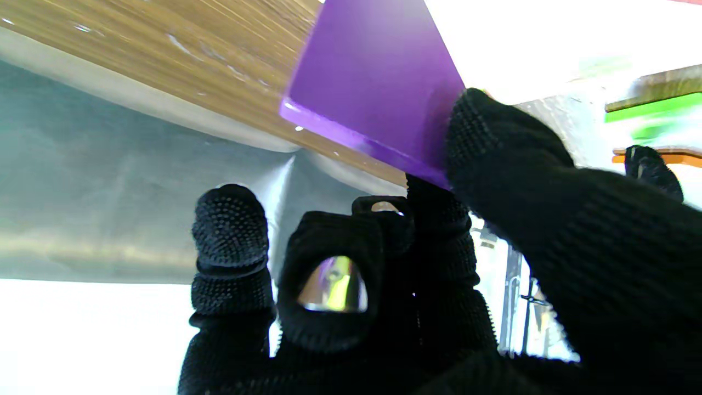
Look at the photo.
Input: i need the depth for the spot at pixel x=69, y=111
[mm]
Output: 305 mm
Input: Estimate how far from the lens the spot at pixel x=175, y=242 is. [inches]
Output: 14.4 in
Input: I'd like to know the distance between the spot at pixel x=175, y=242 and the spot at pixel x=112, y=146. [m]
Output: 0.127 m
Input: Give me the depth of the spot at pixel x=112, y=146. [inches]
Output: 12.8 in
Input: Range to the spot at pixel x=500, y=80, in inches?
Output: 7.1 in
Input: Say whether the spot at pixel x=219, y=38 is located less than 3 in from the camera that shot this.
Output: nope
